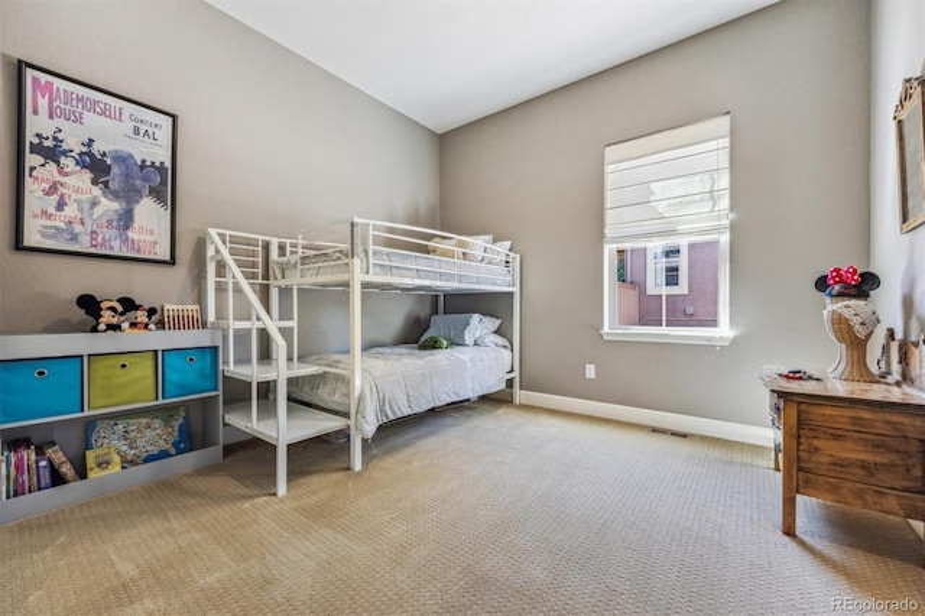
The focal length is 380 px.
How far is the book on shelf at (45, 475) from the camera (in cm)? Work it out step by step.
Edge pixels: (43, 456), (45, 489)
Actual span ≈ 14.3 cm
Span in pixels = √((45 − 43)² + (489 − 456)²) = 33 px
Depth = focal length × actual span ÷ span in pixels = 380 × 14.3 ÷ 33 = 164.7 cm
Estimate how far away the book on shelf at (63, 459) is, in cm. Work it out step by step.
Edge pixels: (46, 442), (75, 482)
Actual span ≈ 21.7 cm
Span in pixels = √((75 − 46)² + (482 − 442)²) = 49 px
Depth = focal length × actual span ÷ span in pixels = 380 × 21.7 ÷ 49 = 168.3 cm
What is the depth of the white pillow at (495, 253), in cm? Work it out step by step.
Edge pixels: (482, 260), (509, 260)
Actual span ≈ 23.3 cm
Span in pixels = 509 − 482 = 27 px
Depth = focal length × actual span ÷ span in pixels = 380 × 23.3 ÷ 27 = 327.9 cm
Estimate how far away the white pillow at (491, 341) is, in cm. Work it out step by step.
Edge pixels: (476, 340), (510, 345)
Actual span ≈ 30.4 cm
Span in pixels = √((510 − 476)² + (345 − 340)²) = 34 px
Depth = focal length × actual span ÷ span in pixels = 380 × 30.4 ÷ 34 = 339.8 cm
